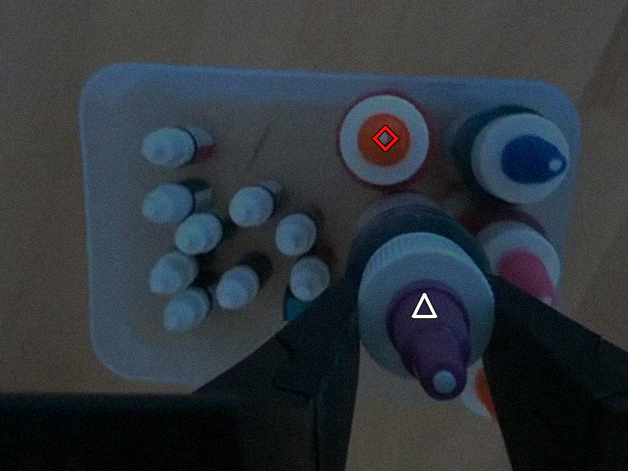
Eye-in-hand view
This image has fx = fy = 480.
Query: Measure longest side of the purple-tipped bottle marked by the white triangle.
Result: About 2.0 centimeters.
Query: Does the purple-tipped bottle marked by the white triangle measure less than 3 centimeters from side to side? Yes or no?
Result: Yes.
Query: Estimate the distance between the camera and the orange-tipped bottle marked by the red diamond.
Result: About 13.4 centimeters.
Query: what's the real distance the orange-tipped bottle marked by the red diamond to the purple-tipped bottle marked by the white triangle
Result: About 6.1 centimeters.
